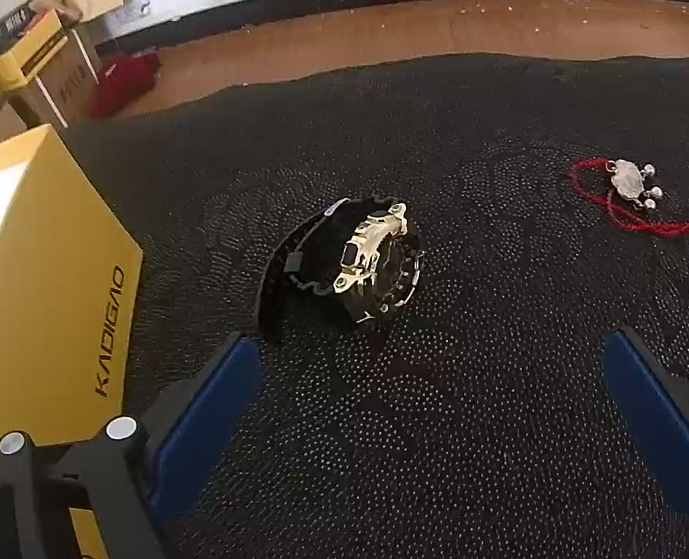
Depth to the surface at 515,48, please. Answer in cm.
104.2 centimeters
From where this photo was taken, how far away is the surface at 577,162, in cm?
24.2 centimeters
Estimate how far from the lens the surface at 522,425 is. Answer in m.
0.177 meters
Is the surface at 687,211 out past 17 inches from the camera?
no
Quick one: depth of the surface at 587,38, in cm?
102.9 centimeters
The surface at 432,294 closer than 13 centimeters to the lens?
no
